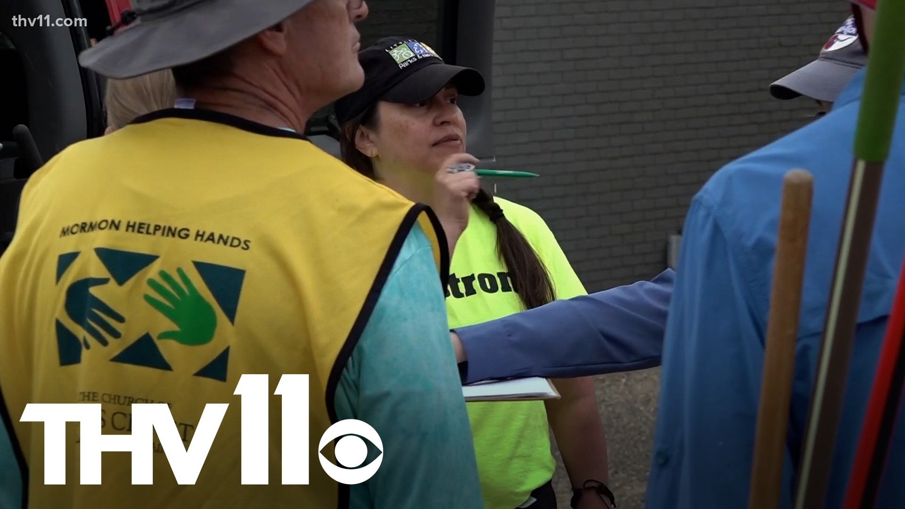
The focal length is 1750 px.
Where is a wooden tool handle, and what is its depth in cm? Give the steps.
Position in the image: (781, 340)
Edge pixels: (762, 506), (800, 169)
Apparent size = √((800 − 762)² + (506 − 169)²) = 339 px
True size ≈ 37.2 cm
Distance from the camera = focal length × true size / apparent size = 1750 × 37.2 / 339 = 192.0 cm
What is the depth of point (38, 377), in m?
2.31
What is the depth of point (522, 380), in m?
2.67
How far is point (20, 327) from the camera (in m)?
2.34
